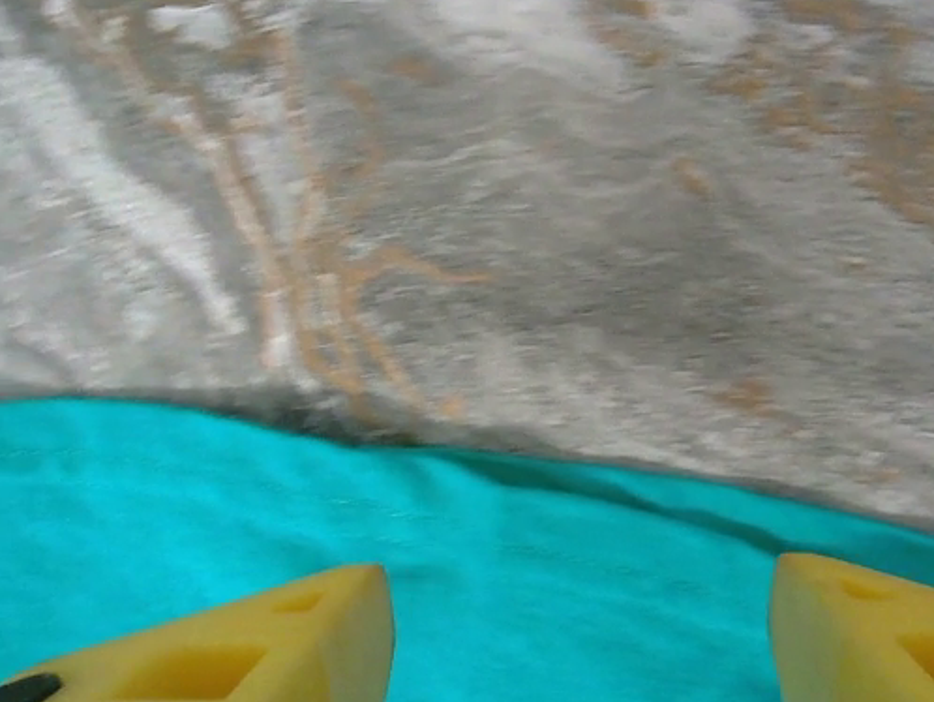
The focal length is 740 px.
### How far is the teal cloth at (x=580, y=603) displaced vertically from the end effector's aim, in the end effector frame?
Moving 1.1 inches down aligns it.

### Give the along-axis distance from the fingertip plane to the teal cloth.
The teal cloth is 1.0 inches ahead.

